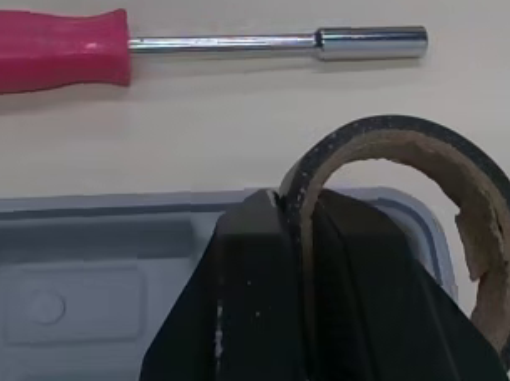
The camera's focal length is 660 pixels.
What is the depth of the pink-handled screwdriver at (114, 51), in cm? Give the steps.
Actual size ≈ 2.0 cm
Opposite edges: (113, 11), (115, 83)
Size in pixels = √((115 − 113)² + (83 − 11)²) = 72 px
Depth = focal length × actual size ÷ size in pixels = 660 × 2.0 ÷ 72 = 18.3 cm
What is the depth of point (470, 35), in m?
0.202
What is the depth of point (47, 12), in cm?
19.9
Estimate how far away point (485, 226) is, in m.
0.089
